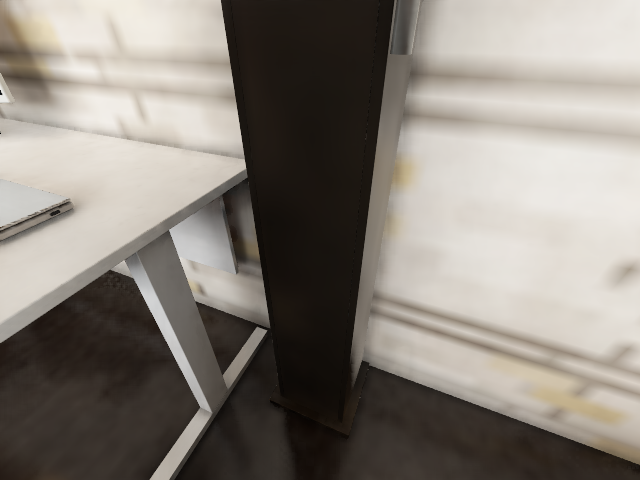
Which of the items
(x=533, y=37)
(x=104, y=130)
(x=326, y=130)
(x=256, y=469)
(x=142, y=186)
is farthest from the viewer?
(x=104, y=130)

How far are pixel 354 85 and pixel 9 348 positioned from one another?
160.4 centimetres

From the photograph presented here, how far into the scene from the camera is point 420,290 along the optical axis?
2.605 ft

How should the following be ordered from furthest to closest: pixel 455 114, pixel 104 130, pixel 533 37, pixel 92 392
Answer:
pixel 92 392
pixel 104 130
pixel 455 114
pixel 533 37

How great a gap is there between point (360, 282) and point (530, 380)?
0.671 meters

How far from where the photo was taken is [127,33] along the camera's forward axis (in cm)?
70.3

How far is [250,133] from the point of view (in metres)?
0.452

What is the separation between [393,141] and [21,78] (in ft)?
4.067

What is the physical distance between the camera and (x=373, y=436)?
893 mm

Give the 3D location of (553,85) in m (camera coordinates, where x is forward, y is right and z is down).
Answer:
(0.462, 0.376, -0.249)

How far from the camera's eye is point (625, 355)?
0.669 meters

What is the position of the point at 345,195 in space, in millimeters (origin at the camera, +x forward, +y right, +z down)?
(448, 40, -69)

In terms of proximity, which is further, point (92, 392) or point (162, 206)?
point (92, 392)

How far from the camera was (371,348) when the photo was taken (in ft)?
3.351

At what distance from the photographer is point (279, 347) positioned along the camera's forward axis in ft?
2.595

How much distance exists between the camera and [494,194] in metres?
0.585

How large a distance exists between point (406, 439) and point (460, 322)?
414 millimetres

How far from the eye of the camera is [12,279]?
1.291ft

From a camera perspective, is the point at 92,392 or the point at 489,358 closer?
the point at 489,358

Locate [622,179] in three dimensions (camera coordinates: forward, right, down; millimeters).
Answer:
(494, 521, -104)

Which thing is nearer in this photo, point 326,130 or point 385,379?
point 326,130

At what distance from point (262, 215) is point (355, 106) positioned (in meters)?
0.262

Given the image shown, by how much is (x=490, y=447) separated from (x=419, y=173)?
0.868 m
